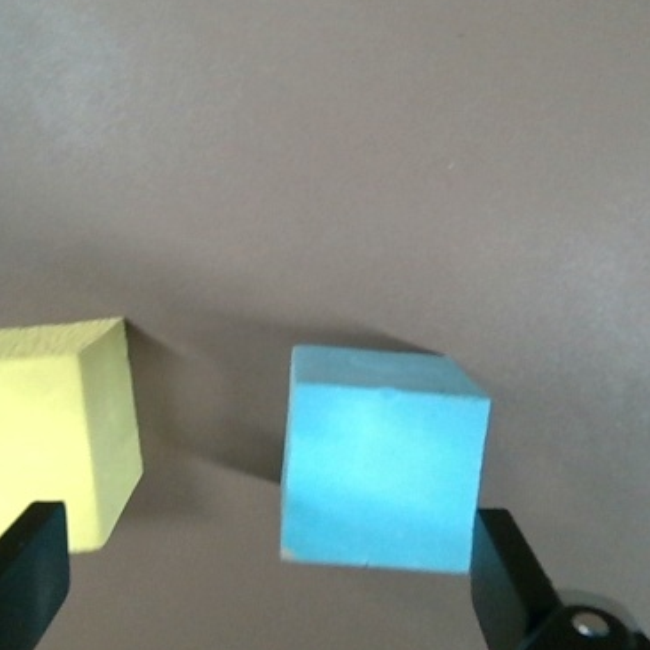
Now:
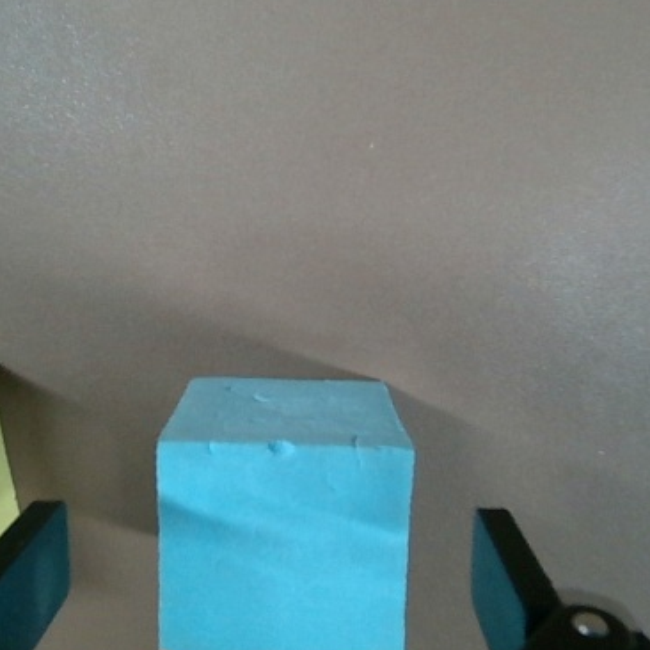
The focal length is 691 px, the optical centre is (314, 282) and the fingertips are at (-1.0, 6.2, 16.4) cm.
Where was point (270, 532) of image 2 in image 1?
[375, 459]
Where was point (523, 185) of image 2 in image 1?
[568, 204]
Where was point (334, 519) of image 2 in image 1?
[425, 451]
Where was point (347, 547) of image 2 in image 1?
[432, 474]
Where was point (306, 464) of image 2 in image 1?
[406, 407]
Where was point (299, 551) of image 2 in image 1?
[396, 475]
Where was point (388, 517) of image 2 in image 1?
[466, 453]
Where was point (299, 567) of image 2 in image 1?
[395, 487]
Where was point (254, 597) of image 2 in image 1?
[359, 509]
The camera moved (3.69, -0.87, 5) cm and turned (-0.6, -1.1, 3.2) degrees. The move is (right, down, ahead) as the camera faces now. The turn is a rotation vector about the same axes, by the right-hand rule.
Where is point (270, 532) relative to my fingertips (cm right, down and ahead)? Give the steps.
Same point in image 1: (375, 459)
Lens distortion: small
Corrected for the turn = (375, 459) rotated by (0.6, 1.1, -3.2) degrees = (398, 448)
Disparity in x = 398 − 270 = 128 px
Pixels from centre = 398 − 314 = 84 px
Depth = (focal length × move right − pixels from centre × move ahead) / disparity = (691 × 3.69 − 84 × 5) / 128 = (2549.79 − 420) / 128 = 2129.79 / 128 = 16.6 cm
Right of the camera = (x − centre x) × depth / focal length = (270 − 314) × 16.6 / 691 = -1.1 cm
Down from the camera = (y − centre y) × depth / focal length = (532 − 282) × 16.6 / 691 = 6.0 cm
Offset = (right, down, depth) − fingertips = (-1.1, 6.0, 16.6) − (-1.0, 6.2, 16.4) = (-0.1, -0.2, 0.2) cm
Between the fingers? yes
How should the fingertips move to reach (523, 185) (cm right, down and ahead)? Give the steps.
Same point in image 1: (568, 204)
Lens distortion: small
Corrected for the turn = (568, 204) rotated by (0.6, 1.1, -3.2) degrees = (579, 182)
Disparity in x = 579 − 523 = 56 px
Pixels from centre = 579 − 314 = 265 px
Depth = (focal length × move right − pixels from centre × move ahead) / disparity = (691 × 3.69 − 265 × 5) / 56 = (2549.79 − 1325) / 56 = 1224.79 / 56 = 21.9 cm
Right of the camera = (x − centre x) × depth / focal length = (523 − 314) × 21.9 / 691 = 6.6 cm
Down from the camera = (y − centre y) × depth / focal length = (185 − 282) × 21.9 / 691 = -3.1 cm
Offset = (right, down, depth) − fingertips = (6.6, -3.1, 21.9) − (-1.0, 6.2, 16.4) = (7.6, -9.3, 5.5) cm
Between the fingers? no
